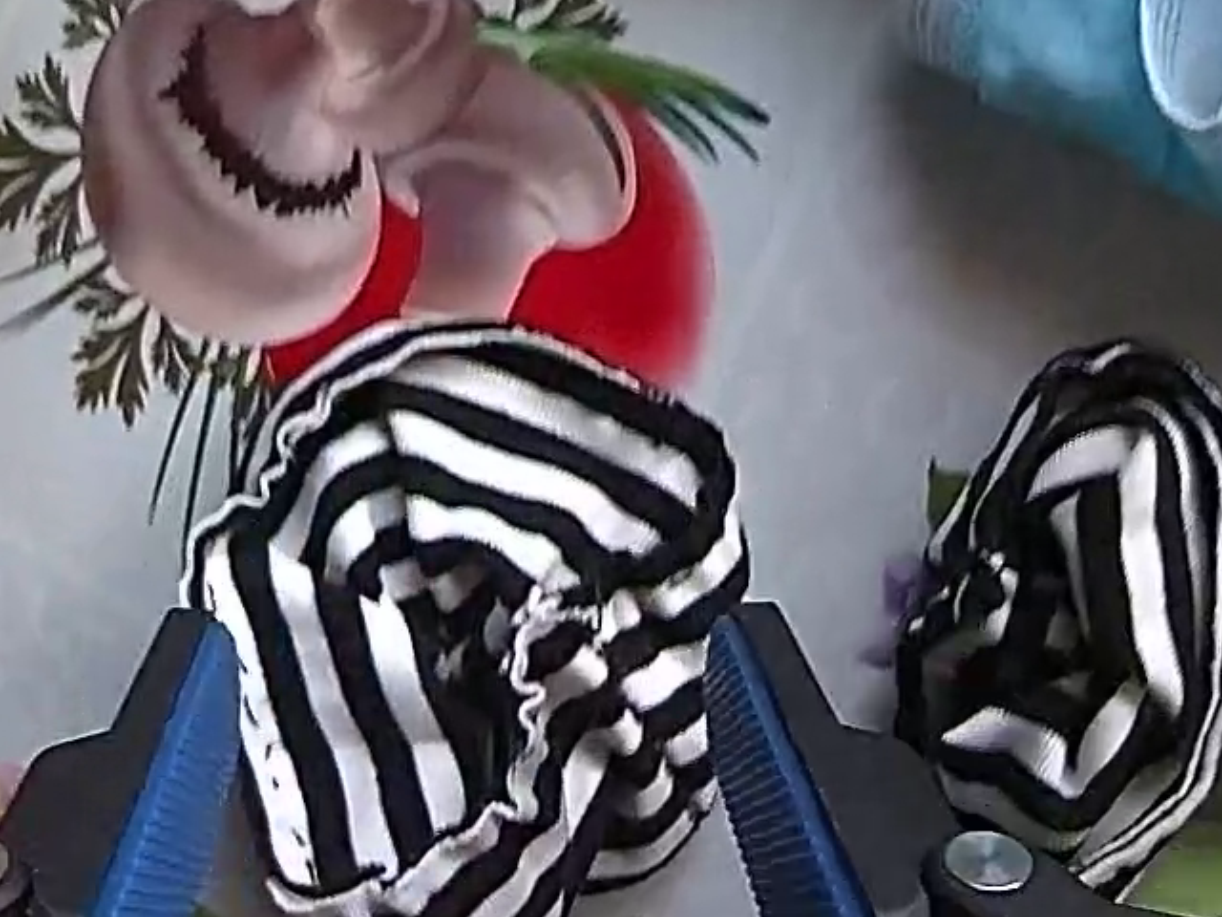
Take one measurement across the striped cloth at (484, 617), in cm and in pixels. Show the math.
True size ~ 8.1 cm
Edges: (403, 326), (567, 911)
Size in pixels = sqrt((567 - 403)**2 + (911 - 326)**2) = 608 px
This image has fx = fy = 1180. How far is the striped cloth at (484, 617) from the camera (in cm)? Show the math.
Distance = focal length * true size / size in pixels = 1180 * 8.1 / 608 = 15.7 cm
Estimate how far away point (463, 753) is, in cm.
13.6
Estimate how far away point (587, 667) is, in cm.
13.9
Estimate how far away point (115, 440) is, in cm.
17.9
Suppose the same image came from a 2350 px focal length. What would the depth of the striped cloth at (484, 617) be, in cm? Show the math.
Distance = focal length * true size / size in pixels = 2350 * 8.1 / 608 = 31.3 cm
